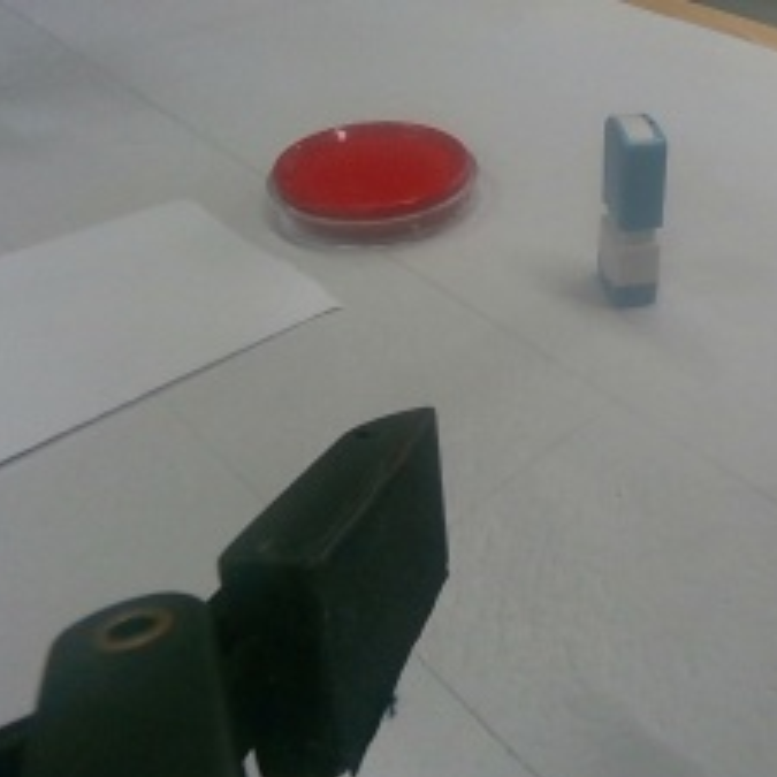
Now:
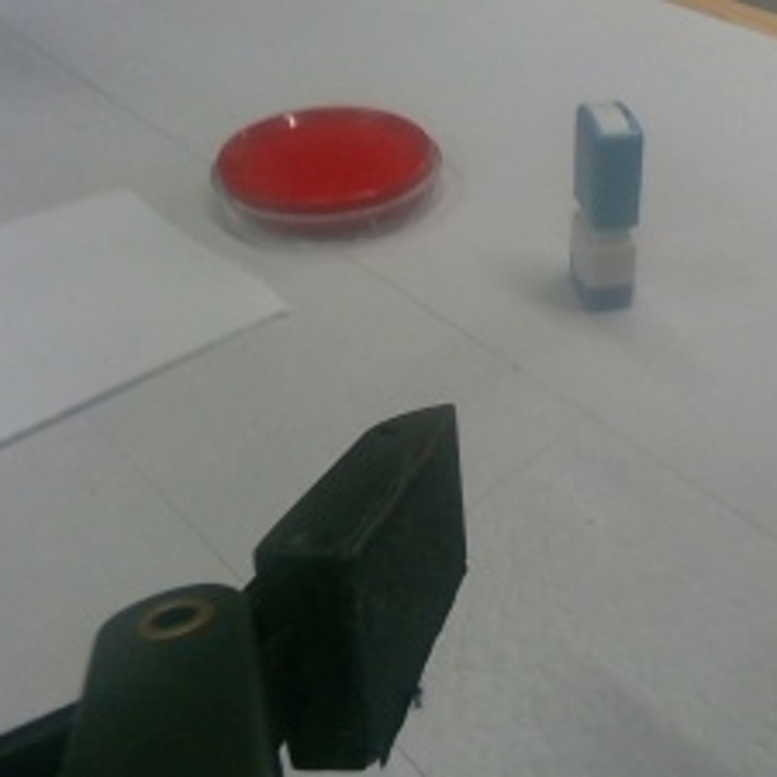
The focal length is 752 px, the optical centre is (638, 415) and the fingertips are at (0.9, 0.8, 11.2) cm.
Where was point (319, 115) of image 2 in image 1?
[366, 129]
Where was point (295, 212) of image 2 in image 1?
[343, 217]
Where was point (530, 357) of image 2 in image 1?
[560, 348]
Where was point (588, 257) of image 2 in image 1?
[615, 257]
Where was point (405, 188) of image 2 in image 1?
[445, 195]
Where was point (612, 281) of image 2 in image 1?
[638, 280]
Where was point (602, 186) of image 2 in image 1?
[628, 191]
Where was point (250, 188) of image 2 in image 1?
[302, 196]
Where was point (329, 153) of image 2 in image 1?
[375, 164]
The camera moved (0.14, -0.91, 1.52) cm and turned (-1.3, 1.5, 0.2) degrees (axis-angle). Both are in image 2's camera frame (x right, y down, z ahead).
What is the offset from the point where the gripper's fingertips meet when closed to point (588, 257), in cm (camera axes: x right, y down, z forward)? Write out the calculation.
Match in image 1: (615, 257)
Lens distortion: small
Without the rotation = (615, 257) rotated by (1.3, -1.5, -0.2) degrees = (595, 239)
Shift in y = 239 − 257 = -18 px
Pixels from centre = 239 − 415 = -176 px
Depth = (focal length × move down − pixels from centre × move ahead) ÷ shift = (752 × (-0.91) − (-176) × 1.52) ÷ (-18) = (-684.32 − (-267.52)) ÷ (-18) = -416.8 ÷ (-18) = 23.2 cm
Right of the camera = (x − centre x) × depth ÷ focal length = (588 − 638) × 23.2 ÷ 752 = -1.5 cm
Down from the camera = (y − centre y) × depth ÷ focal length = (257 − 415) × 23.2 ÷ 752 = -4.9 cm
From the fingertips = (right, down, depth) − fingertips = (-1.5, -4.9, 23.2) − (0.9, 0.8, 11.2) = (-2.4, -5.7, 12.0) cm
If I closed now, would that point be between the fingertips? no
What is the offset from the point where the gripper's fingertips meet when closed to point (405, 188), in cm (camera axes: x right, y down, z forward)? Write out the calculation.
Match in image 1: (445, 195)
Lens distortion: small
Without the rotation = (445, 195) rotated by (1.3, -1.5, -0.2) degrees = (422, 175)
Shift in x = 422 − 405 = 17 px
Pixels from centre = 422 − 638 = -216 px
Depth = (focal length × move right − pixels from centre × move ahead) ÷ shift = (752 × 0.14 − (-216) × 1.52) ÷ 17 = (105.28 − (-328.32)) ÷ 17 = 433.6 ÷ 17 = 25.5 cm
Right of the camera = (x − centre x) × depth ÷ focal length = (405 − 638) × 25.5 ÷ 752 = -7.9 cm
Down from the camera = (y − centre y) × depth ÷ focal length = (188 − 415) × 25.5 ÷ 752 = -7.7 cm
From the fingertips = (right, down, depth) − fingertips = (-7.9, -7.7, 25.5) − (0.9, 0.8, 11.2) = (-8.8, -8.5, 14.3) cm
If I closed now, would that point be between the fingertips? no
